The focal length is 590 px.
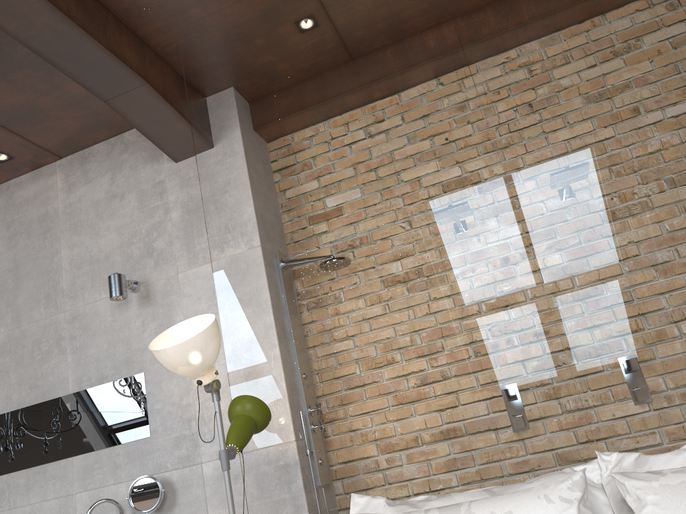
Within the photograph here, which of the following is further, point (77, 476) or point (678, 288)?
point (77, 476)

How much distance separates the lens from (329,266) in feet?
8.67

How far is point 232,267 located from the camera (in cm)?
281

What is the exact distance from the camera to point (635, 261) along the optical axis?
223 centimetres

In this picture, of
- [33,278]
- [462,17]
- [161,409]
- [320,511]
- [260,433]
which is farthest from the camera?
[33,278]

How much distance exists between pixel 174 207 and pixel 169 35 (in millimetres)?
1036

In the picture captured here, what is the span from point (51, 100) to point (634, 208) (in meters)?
3.29

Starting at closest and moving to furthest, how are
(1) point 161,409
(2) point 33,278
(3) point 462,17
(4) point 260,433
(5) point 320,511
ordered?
(5) point 320,511
(4) point 260,433
(3) point 462,17
(1) point 161,409
(2) point 33,278

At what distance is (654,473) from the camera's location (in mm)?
1656

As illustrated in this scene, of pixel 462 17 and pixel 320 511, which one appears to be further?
pixel 462 17

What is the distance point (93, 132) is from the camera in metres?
4.02

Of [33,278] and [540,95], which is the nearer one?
[540,95]

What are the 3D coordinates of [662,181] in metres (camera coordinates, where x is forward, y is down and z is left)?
(2.27, -0.29, -1.22)

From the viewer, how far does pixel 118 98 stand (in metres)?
3.29

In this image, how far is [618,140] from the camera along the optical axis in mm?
2363

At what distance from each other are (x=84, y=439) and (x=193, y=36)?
244cm

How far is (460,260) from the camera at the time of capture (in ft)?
8.05

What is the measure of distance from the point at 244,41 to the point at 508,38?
1355 millimetres

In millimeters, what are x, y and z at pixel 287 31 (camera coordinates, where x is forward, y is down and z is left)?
(3047, -1160, 287)

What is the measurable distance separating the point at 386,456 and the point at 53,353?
2514mm

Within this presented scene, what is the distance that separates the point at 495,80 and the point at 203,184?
4.83ft

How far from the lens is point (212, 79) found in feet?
10.3

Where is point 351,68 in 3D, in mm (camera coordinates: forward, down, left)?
(2863, -909, -40)
